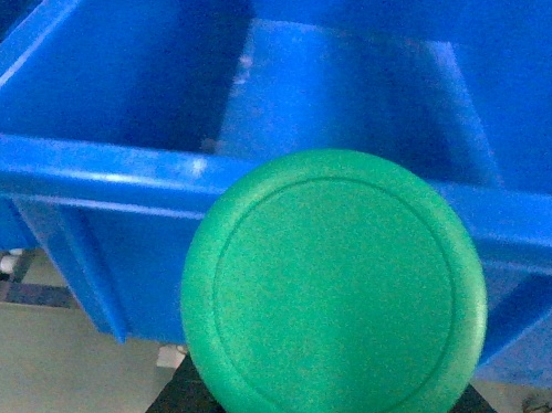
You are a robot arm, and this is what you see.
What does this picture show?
A round, smooth green object is in the foreground, in front of a large blue plastic container standing above a pale floor.
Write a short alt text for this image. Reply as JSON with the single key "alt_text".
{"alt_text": "A round green object held in front of a blue plastic bin"}
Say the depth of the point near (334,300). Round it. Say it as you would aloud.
Six centimetres.
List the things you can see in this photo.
round green object, blue bin, pale floor
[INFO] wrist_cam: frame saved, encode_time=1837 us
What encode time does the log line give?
The log line gives an encode time of 1837 us.
